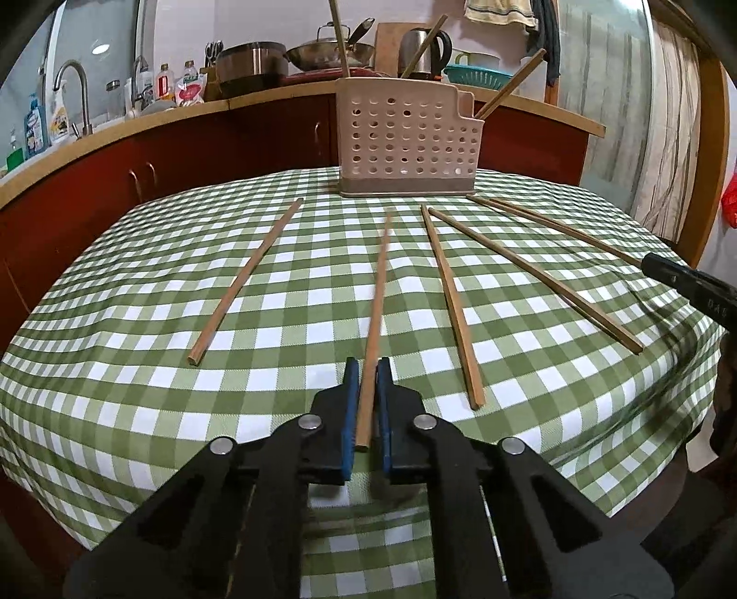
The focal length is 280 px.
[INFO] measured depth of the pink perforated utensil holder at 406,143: 0.29 m
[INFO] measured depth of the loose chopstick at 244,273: 0.19 m
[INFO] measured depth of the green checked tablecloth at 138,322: 0.15 m
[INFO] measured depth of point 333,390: 0.10 m
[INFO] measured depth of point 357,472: 0.09 m
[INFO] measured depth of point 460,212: 0.29 m
